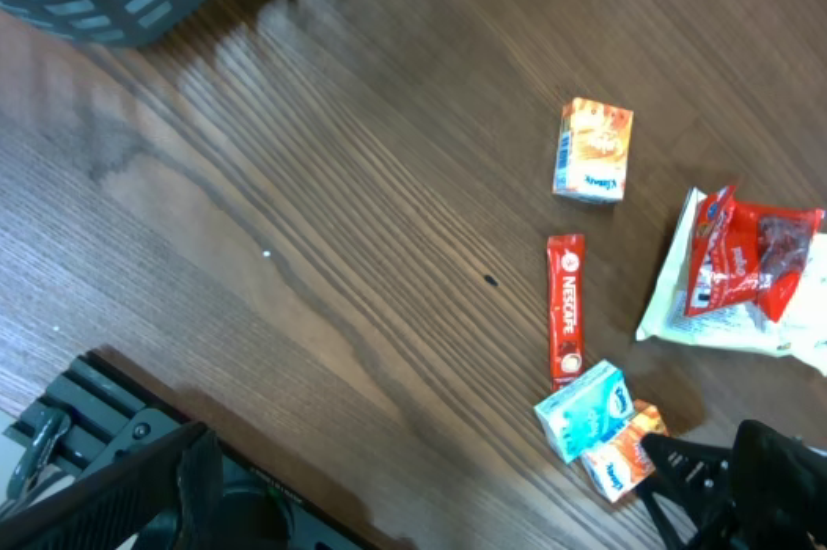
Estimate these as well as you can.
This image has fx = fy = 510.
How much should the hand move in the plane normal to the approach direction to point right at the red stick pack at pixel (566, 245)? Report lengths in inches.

The gripper should go 2.9 in to the right and 3.7 in down.

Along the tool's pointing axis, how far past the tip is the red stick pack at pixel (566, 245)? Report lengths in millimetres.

Approximately 309 mm.

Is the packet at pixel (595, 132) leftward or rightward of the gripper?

I'd say right.

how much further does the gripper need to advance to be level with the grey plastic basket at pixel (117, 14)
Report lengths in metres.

Roughly 0.229 m ahead of the tips.

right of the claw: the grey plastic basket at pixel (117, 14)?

no

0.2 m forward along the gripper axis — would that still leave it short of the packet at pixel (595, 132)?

yes

